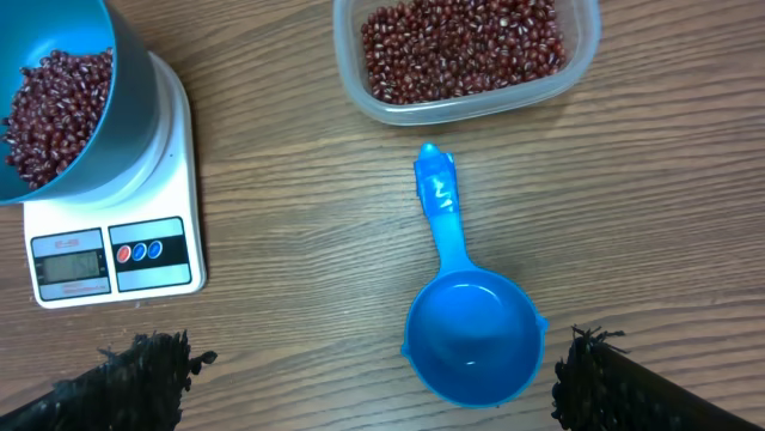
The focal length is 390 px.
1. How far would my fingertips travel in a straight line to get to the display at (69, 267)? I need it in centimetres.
My estimate: 34.9 centimetres.
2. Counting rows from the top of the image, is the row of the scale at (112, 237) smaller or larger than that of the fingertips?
The row number is smaller for the scale at (112, 237).
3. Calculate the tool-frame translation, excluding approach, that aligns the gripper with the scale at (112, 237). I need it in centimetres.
Move 22.2 centimetres left and 8.0 centimetres down.
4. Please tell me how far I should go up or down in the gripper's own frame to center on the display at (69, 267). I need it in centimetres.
You'd move 10.5 centimetres down.
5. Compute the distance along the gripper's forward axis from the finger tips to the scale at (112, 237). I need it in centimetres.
About 20.9 centimetres.
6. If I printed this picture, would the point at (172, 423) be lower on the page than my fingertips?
Yes.
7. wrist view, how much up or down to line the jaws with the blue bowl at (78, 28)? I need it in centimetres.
Jog 7.8 centimetres up.
